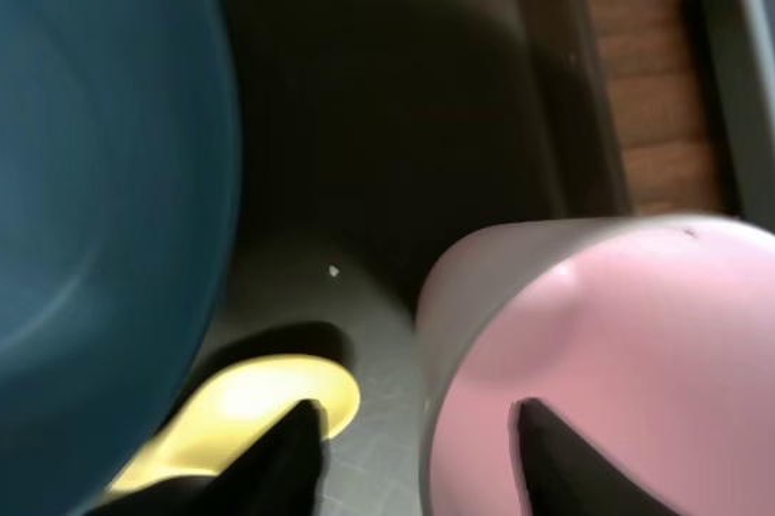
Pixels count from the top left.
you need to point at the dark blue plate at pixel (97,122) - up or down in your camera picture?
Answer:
Up.
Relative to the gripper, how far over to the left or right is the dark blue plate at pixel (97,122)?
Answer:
Left: 8.7 centimeters.
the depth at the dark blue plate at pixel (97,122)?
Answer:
12.7 centimeters.
